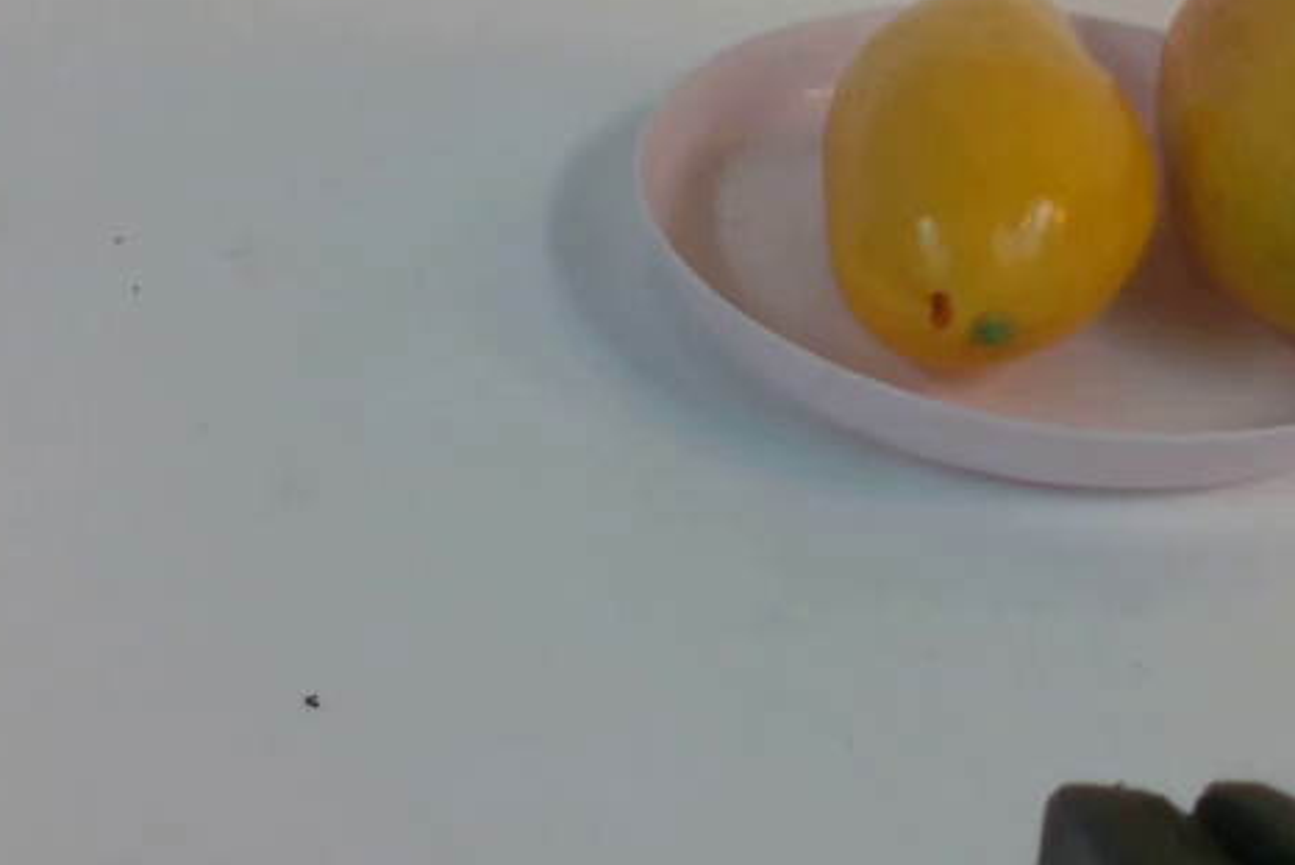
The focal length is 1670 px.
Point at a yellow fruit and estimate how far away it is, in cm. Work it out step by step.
Position in the image: (990, 159)
Opposite edges: (828, 226), (1137, 123)
Size in pixels = √((1137 - 828)² + (226 - 123)²) = 326 px
Real size ≈ 6.2 cm
Depth = focal length · real size / size in pixels = 1670 · 6.2 / 326 = 31.8 cm
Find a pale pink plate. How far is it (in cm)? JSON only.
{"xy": [1182, 393], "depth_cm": 34.8}
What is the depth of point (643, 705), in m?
0.283
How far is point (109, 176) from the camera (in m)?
0.411
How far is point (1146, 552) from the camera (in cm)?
31.4
